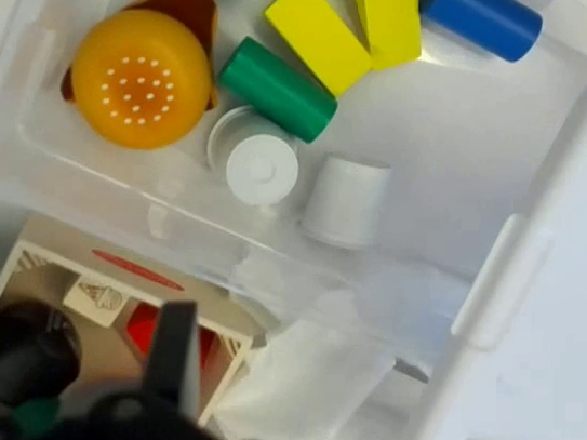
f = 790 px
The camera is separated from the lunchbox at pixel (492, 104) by 469 millimetres.
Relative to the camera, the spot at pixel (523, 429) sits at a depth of 391 millimetres.
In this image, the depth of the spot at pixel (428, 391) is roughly 386 millimetres.
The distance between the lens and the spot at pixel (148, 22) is 393 millimetres.
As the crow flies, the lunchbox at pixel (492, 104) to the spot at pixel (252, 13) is 150 millimetres.
